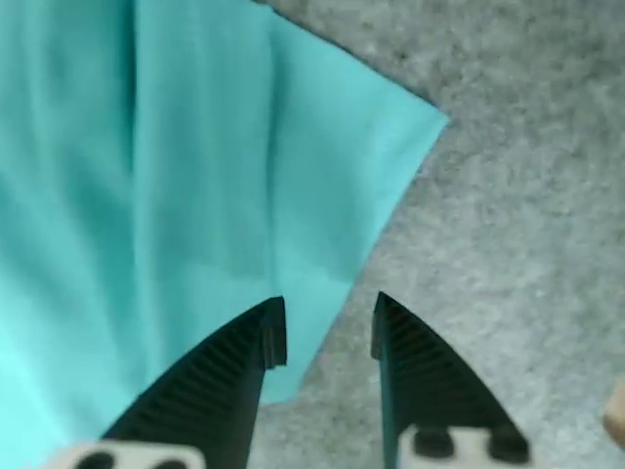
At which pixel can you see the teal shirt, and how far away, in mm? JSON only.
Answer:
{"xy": [177, 195], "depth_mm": 127}

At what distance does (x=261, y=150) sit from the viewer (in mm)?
123

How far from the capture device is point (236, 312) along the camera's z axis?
146 mm

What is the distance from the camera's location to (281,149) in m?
0.123

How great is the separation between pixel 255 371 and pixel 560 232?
0.332 ft

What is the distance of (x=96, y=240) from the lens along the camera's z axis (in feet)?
0.429

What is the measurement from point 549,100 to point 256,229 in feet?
0.291

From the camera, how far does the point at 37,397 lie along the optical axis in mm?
156

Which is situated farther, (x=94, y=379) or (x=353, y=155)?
(x=94, y=379)

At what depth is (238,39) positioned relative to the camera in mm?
110

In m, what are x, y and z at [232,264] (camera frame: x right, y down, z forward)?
(-0.024, 0.009, 0.138)

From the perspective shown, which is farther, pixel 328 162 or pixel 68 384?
pixel 68 384

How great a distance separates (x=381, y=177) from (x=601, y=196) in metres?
0.067

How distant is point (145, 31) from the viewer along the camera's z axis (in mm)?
108

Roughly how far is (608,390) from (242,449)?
5.79 inches

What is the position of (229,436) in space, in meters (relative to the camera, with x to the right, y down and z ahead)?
(-0.015, 0.038, 0.083)

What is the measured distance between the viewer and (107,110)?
4.61 inches

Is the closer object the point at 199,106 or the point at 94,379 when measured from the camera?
the point at 199,106
